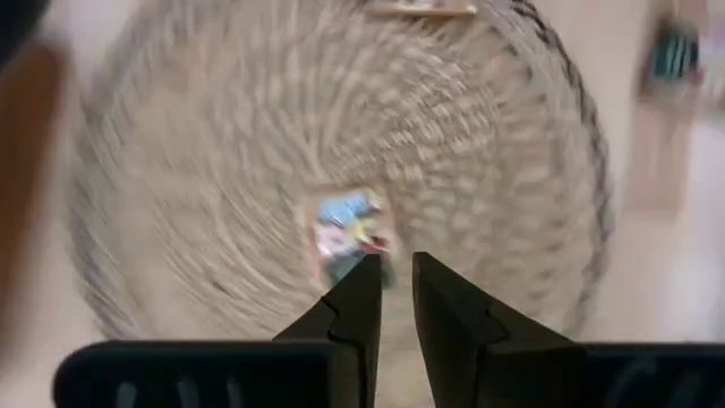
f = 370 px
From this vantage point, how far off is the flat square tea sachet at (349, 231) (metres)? 0.251 metres
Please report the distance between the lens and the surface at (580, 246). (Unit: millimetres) 243 millimetres
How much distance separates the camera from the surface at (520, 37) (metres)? 0.250 metres
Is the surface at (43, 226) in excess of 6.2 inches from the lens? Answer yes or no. yes
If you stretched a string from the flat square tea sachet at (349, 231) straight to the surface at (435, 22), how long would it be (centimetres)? 15.8 centimetres
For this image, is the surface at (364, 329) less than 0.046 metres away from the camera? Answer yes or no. no
